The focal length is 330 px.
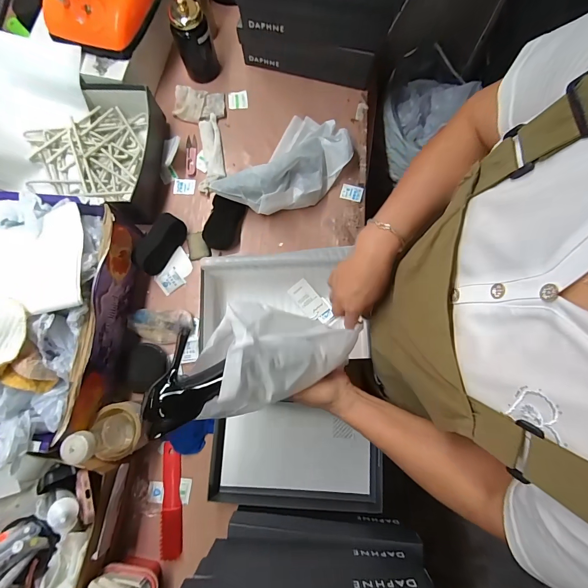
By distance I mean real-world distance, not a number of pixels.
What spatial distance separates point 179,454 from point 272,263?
1.287 feet

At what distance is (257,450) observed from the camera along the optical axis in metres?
0.65

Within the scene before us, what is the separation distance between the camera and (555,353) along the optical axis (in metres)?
0.21

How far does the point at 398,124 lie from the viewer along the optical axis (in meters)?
0.84

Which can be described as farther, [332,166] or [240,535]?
[332,166]

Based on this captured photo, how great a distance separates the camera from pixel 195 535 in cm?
59.7

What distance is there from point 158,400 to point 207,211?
441 mm

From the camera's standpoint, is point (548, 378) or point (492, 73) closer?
point (548, 378)

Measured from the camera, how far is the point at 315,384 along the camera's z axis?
0.43m

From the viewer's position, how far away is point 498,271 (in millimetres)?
255

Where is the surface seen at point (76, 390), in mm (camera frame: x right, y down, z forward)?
(-335, 149, 502)

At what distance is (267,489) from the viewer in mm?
600

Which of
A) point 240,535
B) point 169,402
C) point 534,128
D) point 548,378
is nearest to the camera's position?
point 548,378

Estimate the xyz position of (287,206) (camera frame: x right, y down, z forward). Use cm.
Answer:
(-1.4, -18.4, 69.0)

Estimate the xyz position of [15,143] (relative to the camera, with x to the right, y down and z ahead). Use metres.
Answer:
(-0.568, -0.307, 0.666)

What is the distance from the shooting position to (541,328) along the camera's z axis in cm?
22.1

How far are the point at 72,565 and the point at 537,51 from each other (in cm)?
85.1

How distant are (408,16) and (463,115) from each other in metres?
0.65

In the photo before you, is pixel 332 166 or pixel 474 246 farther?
pixel 332 166

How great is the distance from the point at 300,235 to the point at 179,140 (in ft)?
1.09

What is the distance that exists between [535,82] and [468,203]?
0.379 ft

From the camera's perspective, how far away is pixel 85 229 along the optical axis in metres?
0.56

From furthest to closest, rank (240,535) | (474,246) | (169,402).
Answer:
1. (240,535)
2. (169,402)
3. (474,246)
